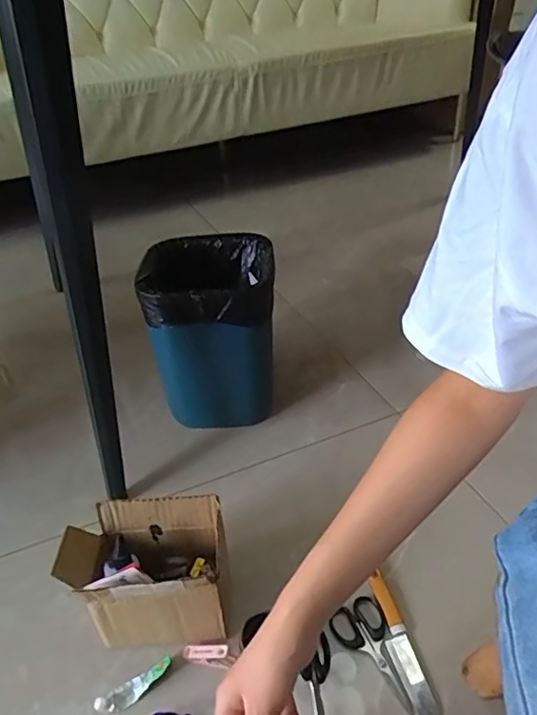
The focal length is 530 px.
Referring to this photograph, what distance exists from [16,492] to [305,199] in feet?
4.245

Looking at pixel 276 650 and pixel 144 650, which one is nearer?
pixel 276 650

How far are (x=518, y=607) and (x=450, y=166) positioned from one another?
1.938m

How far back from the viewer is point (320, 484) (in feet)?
2.672

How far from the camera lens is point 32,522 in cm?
77.2

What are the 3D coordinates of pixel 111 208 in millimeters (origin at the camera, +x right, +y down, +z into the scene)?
(-431, -407, 1468)

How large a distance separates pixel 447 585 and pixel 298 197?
138.2 centimetres

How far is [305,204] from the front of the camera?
1759 mm

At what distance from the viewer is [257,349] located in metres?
0.843

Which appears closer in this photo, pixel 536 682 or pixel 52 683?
pixel 536 682

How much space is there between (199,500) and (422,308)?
1.196 feet

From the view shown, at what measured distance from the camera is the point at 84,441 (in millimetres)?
910

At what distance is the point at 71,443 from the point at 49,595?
27.7 centimetres

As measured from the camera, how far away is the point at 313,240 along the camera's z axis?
5.428 ft

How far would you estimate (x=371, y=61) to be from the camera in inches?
65.97

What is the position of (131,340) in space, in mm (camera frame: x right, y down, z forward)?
(-374, -46, 1449)

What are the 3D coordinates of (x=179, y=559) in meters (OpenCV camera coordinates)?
(-0.109, 0.248, 0.643)

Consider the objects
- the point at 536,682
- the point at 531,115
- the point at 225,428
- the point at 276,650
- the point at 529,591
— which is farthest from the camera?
the point at 225,428

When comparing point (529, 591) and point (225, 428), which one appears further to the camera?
point (225, 428)

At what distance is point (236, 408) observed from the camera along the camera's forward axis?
904 mm

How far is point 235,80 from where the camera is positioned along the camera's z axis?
1537mm

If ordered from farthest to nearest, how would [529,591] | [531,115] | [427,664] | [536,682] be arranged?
1. [427,664]
2. [529,591]
3. [536,682]
4. [531,115]

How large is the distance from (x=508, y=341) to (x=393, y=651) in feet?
1.512
